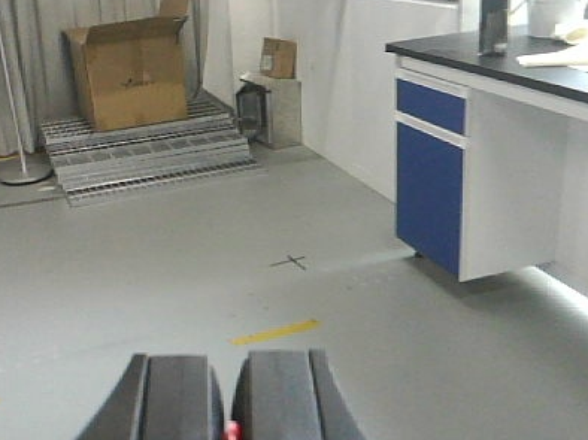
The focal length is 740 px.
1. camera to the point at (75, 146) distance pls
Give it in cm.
349.0cm
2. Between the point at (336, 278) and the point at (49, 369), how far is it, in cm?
97.6cm
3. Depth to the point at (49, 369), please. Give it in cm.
199.8cm
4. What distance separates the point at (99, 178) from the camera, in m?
3.365m
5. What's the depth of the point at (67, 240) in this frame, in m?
2.853m
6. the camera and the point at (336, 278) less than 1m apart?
no
